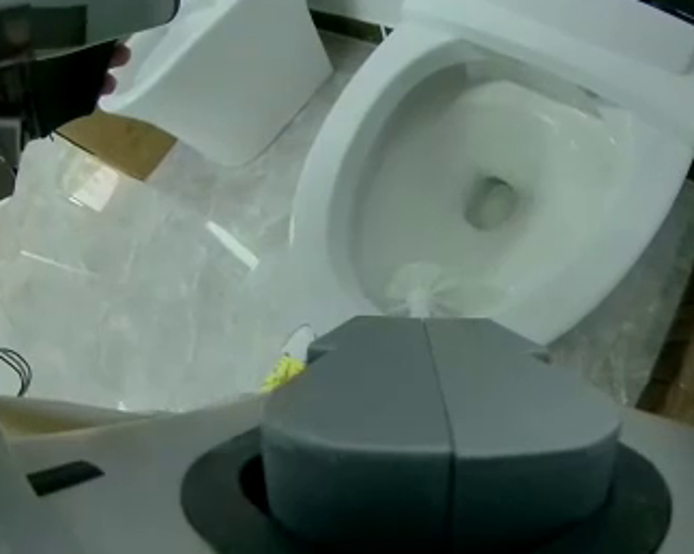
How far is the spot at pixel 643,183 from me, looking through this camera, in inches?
Its depth is about 8.8 inches.
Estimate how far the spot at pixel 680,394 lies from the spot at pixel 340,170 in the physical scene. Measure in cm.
Roughly 68.0 centimeters in a straight line.
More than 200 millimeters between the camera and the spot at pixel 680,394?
Yes
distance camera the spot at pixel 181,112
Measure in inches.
Its depth is about 27.3 inches.
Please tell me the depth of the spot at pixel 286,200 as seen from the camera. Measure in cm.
About 87.4 centimeters.
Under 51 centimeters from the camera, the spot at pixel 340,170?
Yes
